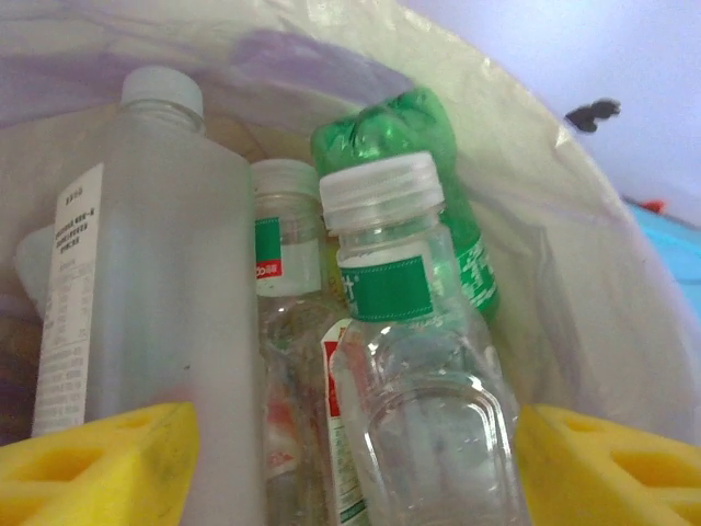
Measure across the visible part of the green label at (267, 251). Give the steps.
Actual span ~ 2.6 cm
Opposite edges: (266, 218), (269, 276)
Span in the image = sqrt((269 - 266)**2 + (276 - 218)**2) = 58 px
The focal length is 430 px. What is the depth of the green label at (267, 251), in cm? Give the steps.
Depth = focal length * actual span / span in the image = 430 * 2.6 / 58 = 19.3 cm
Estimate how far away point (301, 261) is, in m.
0.185
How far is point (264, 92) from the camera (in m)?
0.197
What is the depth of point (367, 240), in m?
0.145
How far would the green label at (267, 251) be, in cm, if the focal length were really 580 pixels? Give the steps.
Depth = focal length * actual span / span in the image = 580 * 2.6 / 58 = 26.0 cm
